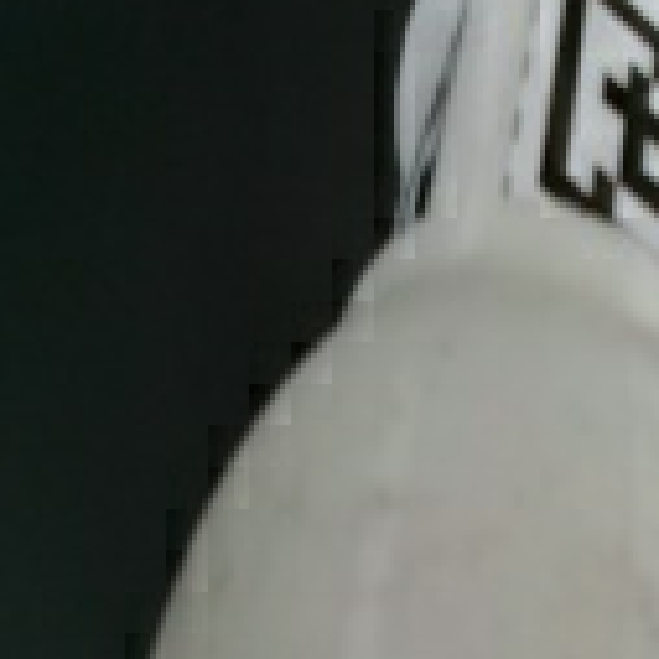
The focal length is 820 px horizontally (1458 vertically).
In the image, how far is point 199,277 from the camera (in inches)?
7.87

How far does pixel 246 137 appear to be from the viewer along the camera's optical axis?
0.678ft

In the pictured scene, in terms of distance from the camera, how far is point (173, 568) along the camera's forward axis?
0.613 ft

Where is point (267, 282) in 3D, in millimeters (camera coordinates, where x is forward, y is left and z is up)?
(199, 15, 6)

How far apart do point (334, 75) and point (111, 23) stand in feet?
0.18

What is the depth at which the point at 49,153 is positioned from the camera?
0.21m

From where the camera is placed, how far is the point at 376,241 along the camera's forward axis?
0.20 m

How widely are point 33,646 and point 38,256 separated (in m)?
0.05

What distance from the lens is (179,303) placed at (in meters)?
0.20

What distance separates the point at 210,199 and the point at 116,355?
0.099 feet

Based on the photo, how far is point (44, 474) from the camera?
19.1cm

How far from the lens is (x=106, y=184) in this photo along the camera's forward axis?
0.671 ft

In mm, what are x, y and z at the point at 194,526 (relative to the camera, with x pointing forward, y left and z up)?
(189, 30, -25)

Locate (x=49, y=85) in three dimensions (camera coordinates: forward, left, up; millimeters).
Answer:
(209, 67, 33)

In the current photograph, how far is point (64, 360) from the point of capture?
0.643 ft
